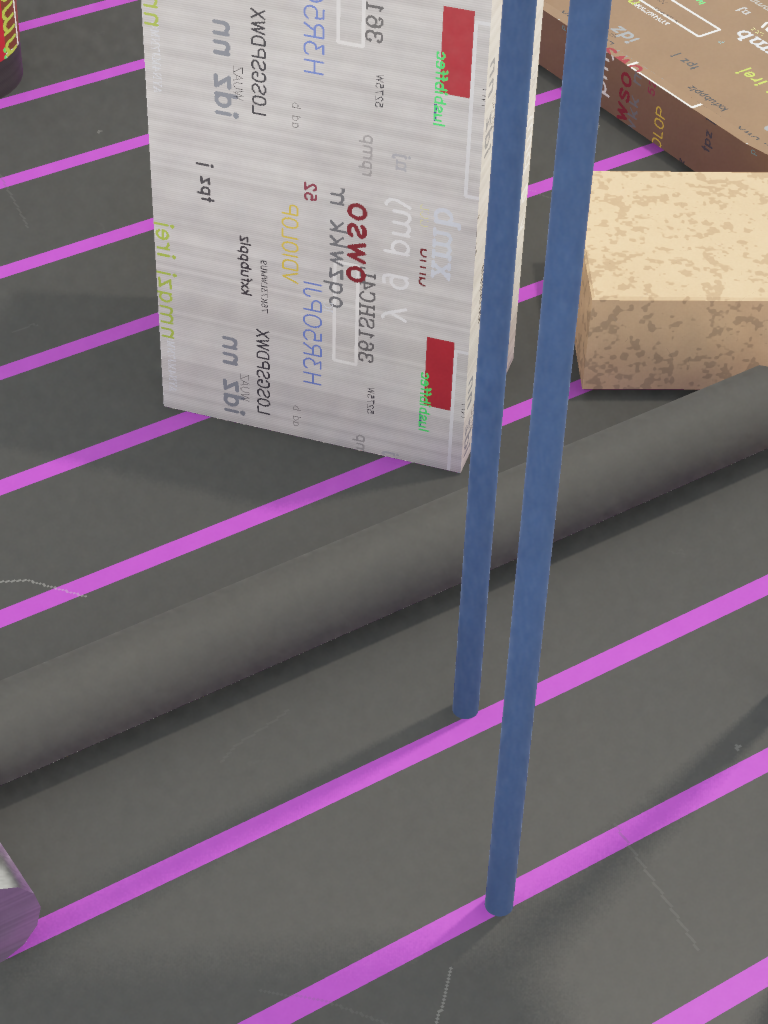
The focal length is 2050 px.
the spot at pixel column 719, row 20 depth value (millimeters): 837
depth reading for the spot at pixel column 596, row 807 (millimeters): 526
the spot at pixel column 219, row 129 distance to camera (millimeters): 572
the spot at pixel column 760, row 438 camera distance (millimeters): 619
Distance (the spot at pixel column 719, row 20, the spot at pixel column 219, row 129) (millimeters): 335
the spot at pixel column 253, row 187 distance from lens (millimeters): 581
